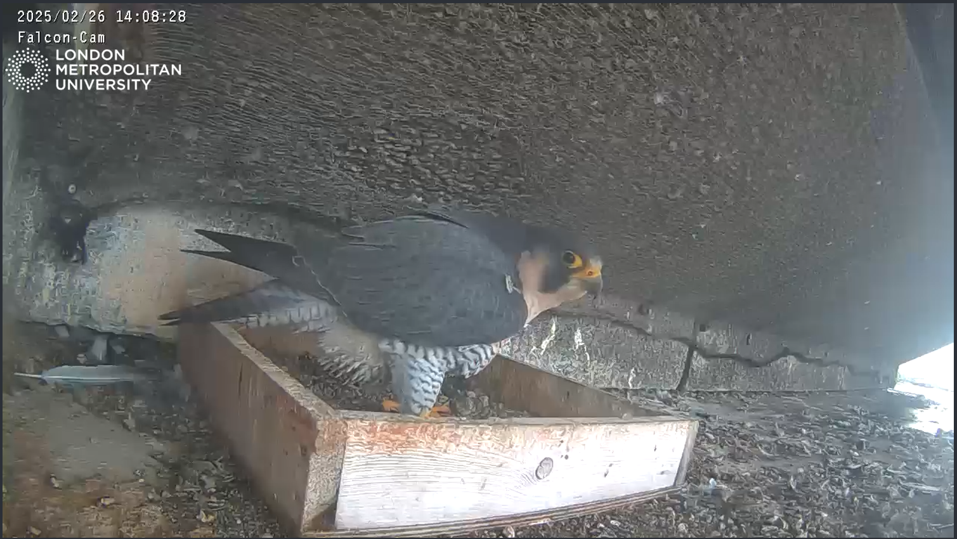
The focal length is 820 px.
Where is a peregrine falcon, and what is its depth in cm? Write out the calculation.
Pixel: (405, 293)
Endpoints: (163, 316), (600, 281)
Apparent size = sqrt((600 - 163)^2 + (316 - 281)^2) = 438 px
Physical size: about 48.1 cm
Depth = focal length * physical size / apparent size = 820 * 48.1 / 438 = 90.1 cm
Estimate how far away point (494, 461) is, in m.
0.710
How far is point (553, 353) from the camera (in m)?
1.312
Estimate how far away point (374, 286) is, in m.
0.879
